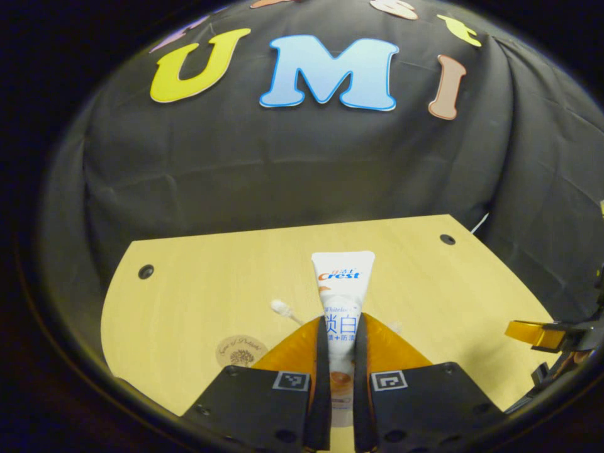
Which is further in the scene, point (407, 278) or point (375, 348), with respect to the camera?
point (407, 278)

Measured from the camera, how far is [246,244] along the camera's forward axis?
1.697ft

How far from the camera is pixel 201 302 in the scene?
0.36 m

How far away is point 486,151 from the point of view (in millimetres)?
525

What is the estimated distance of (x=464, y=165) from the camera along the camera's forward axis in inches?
22.53

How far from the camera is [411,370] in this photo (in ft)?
0.17

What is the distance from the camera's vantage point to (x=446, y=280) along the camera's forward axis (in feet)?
1.18

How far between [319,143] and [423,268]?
461 mm

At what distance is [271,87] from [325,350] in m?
0.57

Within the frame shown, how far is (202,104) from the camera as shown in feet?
1.29

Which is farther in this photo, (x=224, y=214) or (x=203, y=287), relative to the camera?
(x=224, y=214)

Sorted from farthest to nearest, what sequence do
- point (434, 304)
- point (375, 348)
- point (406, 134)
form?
point (406, 134), point (434, 304), point (375, 348)

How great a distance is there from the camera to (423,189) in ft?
2.11

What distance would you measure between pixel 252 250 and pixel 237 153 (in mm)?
297

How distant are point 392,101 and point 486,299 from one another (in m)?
0.66

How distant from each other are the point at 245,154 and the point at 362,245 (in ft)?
1.38

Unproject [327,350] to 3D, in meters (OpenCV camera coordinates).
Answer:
(0.010, 0.074, 0.087)

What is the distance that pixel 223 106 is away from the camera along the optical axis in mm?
407

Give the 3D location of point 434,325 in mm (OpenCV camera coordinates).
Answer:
(231, 211, 267)

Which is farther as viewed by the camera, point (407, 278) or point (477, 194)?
point (477, 194)

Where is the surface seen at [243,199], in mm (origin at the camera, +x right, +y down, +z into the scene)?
(-184, -94, 599)

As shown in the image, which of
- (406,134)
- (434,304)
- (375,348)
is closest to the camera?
(375,348)

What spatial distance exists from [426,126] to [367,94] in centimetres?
23.4
